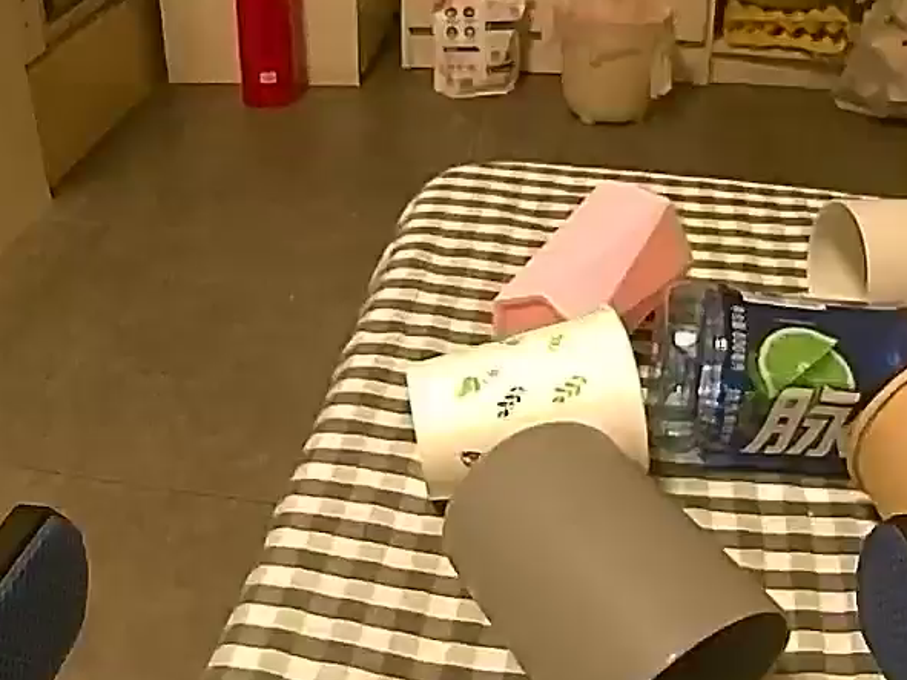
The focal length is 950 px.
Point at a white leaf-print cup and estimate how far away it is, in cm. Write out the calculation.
Location: (528, 398)
Edge pixels: (411, 421), (641, 384)
Span in pixels = √((641 - 411)² + (421 - 384)²) = 233 px
True span ≈ 8.3 cm
Distance = focal length · true span / span in pixels = 950 · 8.3 / 233 = 33.8 cm
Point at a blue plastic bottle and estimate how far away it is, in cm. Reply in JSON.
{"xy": [774, 382], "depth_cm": 34.3}
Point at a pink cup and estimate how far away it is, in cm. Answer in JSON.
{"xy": [597, 258], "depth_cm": 42.0}
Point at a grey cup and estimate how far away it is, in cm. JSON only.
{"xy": [613, 613], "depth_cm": 24.1}
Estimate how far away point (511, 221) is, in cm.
55.6
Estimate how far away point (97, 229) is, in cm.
155.9
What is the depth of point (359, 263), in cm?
147.7
